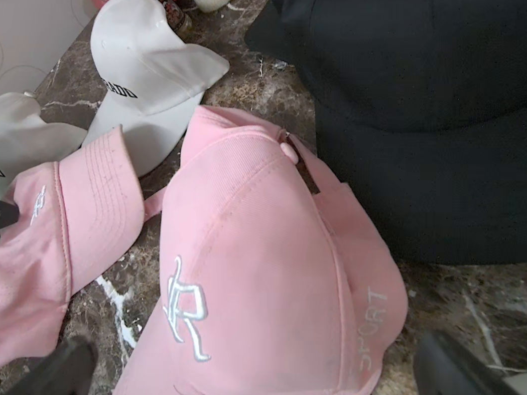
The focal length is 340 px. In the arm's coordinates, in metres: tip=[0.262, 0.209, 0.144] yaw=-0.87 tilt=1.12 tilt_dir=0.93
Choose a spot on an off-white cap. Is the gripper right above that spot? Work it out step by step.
Off-white cap: pixel (157, 73)
Going straight down, the gripper lands at: (326, 371)
Error right in the picture ≈ -0.141 m
Error up in the picture ≈ 0.237 m
Picture right, in the arm's axes = (cos(yaw), sin(yaw)) = (cos(-0.87), sin(-0.87)) = (0.645, -0.764)
Picture up, in the arm's axes = (-sin(yaw), cos(yaw)) = (0.764, 0.645)
Move = error right × picture right + error up × picture up = -0.141 × (0.645, -0.764) + 0.237 × (0.764, 0.645) = (0.090, 0.261) m
Target = tip + move = (0.262, 0.209) + (0.090, 0.261) = (0.352, 0.470) m
Distance to move = √(0.090² + 0.261²) = 0.276 m
Lined up (within 0.02 m)? 0.276 ≥ 0.02, so no
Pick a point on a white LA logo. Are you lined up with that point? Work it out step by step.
White LA logo: pixel (180, 288)
Going straight down, the gripper lands at: (326, 371)
Error right in the picture ≈ -0.069 m
Error up in the picture ≈ 0.035 m
Picture right, in the arm's axes = (cos(yaw), sin(yaw)) = (cos(-0.87), sin(-0.87)) = (0.645, -0.764)
Picture up, in the arm's axes = (-sin(yaw), cos(yaw)) = (0.764, 0.645)
Move = error right × picture right + error up × picture up = -0.069 × (0.645, -0.764) + 0.035 × (0.764, 0.645) = (-0.018, 0.075) m
Target = tip + move = (0.262, 0.209) + (-0.018, 0.075) = (0.244, 0.284) m
Distance to move = √((-0.018)² + 0.075²) = 0.077 m
Lined up (within 0.02 m)? 0.077 ≥ 0.02, so no
